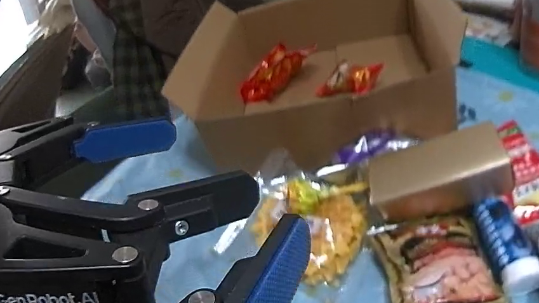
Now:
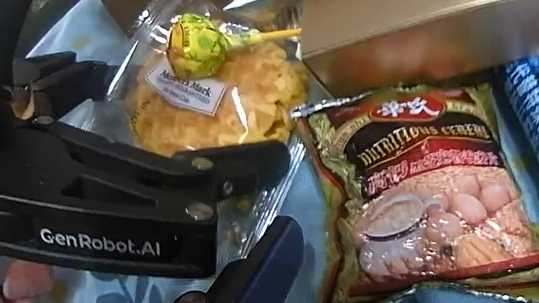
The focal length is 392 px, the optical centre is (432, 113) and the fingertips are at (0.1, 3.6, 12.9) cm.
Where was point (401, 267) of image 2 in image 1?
[432, 297]
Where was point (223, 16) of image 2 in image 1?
[316, 179]
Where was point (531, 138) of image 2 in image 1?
[486, 242]
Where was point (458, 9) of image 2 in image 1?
[451, 180]
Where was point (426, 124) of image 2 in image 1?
[440, 237]
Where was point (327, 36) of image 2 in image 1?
[384, 194]
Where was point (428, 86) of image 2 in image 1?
[438, 217]
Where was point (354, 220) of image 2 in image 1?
[407, 281]
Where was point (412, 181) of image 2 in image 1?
[435, 262]
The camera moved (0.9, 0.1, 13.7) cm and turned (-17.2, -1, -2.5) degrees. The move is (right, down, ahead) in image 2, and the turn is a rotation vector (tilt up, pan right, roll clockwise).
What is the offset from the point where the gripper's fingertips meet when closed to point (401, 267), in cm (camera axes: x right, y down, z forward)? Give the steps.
Same point in image 1: (432, 297)
Lens distortion: too large to triangulate
Estimated depth ≈ 9.7 cm
Right of the camera ≈ -0.8 cm
Down from the camera ≈ 4.0 cm
Offset = (right, down, depth) − fingertips = (-0.8, 4.0, 9.7) − (0.1, 3.6, 12.9) = (-0.9, 0.4, -3.2) cm
Would closing now pinch that exact spot? maybe
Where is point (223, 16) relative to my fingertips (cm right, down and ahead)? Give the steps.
Same point in image 1: (316, 179)
Lens distortion: too large to triangulate
Estimated depth ≈ 15.0 cm
Right of the camera ≈ -9.1 cm
Down from the camera ≈ -4.2 cm
Offset = (right, down, depth) − fingertips = (-9.1, -4.2, 15.0) − (0.1, 3.6, 12.9) = (-9.2, -7.8, 2.1) cm
Would closing now pinch that exact spot? no
